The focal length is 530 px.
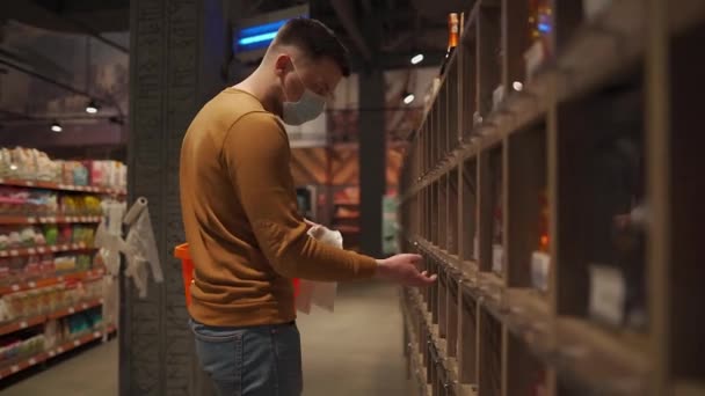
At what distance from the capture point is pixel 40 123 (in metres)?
12.7

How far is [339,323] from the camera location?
659 cm

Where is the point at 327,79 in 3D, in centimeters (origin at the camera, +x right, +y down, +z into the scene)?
(-8, -38, 168)

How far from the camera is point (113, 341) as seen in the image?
5.82m

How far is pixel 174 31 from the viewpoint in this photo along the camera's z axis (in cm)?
357

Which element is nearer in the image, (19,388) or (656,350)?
(656,350)

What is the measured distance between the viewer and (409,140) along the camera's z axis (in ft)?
15.4

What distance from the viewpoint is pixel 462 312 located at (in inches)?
63.9

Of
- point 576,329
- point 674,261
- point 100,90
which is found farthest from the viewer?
point 100,90

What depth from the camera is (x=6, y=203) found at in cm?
441

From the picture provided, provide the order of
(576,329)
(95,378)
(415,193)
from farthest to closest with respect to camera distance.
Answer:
(95,378) → (415,193) → (576,329)

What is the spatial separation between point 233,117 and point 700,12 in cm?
115

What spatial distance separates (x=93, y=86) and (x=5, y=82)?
6.09ft

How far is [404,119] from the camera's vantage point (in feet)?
43.4

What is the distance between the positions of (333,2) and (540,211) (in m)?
7.11

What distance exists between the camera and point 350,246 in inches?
568

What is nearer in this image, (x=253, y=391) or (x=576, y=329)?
(x=576, y=329)

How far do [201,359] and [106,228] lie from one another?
2612mm

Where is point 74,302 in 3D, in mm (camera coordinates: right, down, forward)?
(-2768, 1046, 5273)

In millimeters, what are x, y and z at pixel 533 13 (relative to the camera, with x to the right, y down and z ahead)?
(386, -393, 1124)

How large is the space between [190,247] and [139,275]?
7.16ft

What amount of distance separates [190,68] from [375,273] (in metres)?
2.54

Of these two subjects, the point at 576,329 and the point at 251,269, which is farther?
the point at 251,269
